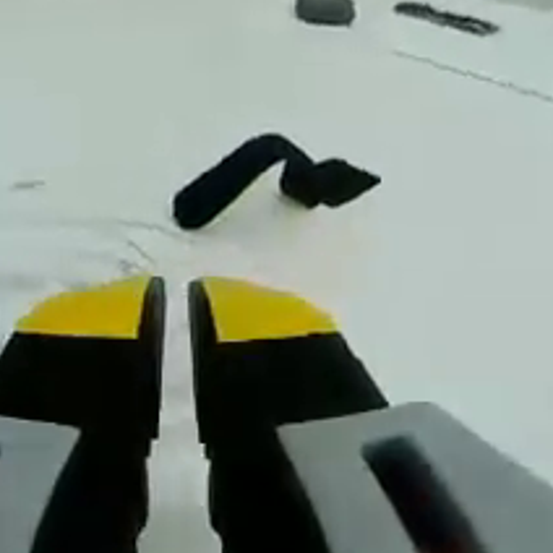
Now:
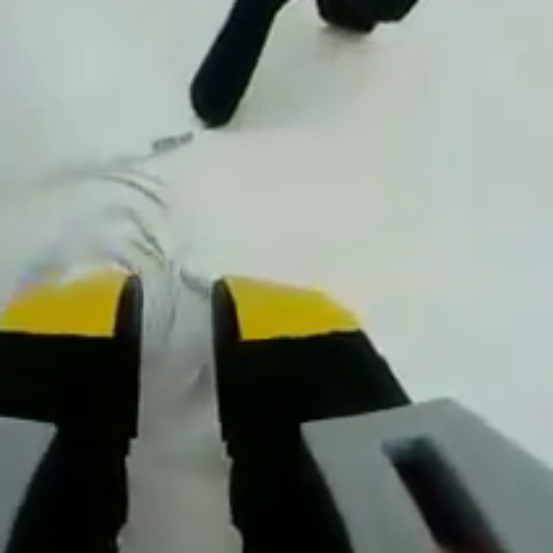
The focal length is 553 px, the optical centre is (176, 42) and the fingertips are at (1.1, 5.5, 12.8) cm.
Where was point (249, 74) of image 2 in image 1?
[227, 203]
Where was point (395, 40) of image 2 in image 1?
[331, 221]
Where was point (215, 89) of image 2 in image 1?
[197, 203]
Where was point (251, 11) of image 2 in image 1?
[243, 161]
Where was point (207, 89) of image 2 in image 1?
[189, 201]
